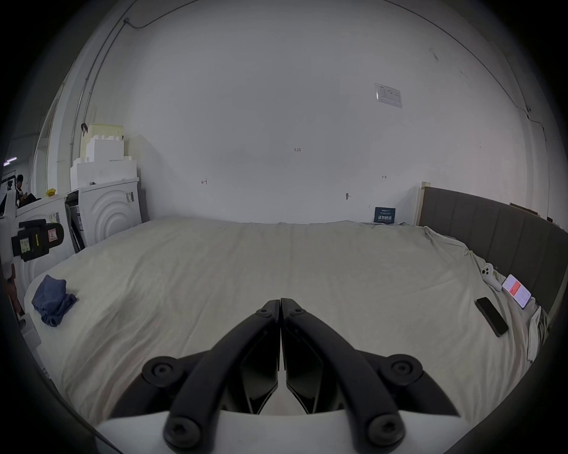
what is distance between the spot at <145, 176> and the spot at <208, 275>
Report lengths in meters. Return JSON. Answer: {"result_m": 1.273}
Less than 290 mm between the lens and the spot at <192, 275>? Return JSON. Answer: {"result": false}
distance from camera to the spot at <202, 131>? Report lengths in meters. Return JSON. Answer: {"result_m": 0.960}
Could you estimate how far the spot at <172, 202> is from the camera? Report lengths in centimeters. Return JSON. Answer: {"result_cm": 111.8}
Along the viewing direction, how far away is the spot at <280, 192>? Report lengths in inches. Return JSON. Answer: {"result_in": 42.0}
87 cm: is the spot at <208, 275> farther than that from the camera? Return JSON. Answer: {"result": false}
